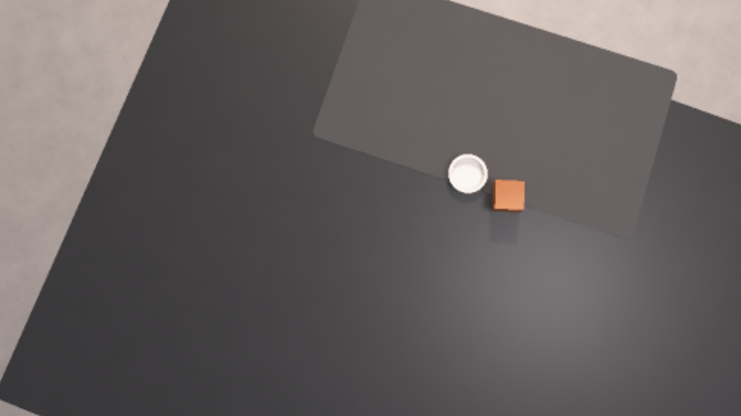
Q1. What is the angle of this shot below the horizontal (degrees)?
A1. 84

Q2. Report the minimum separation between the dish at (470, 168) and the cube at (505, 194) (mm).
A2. 11

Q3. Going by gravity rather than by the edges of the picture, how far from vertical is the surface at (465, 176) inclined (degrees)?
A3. 89

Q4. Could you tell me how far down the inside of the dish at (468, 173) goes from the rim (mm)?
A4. 10

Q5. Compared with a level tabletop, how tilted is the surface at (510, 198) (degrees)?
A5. 0

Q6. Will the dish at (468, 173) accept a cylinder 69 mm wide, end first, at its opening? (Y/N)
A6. N.

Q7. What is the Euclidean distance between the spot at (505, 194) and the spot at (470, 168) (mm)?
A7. 72

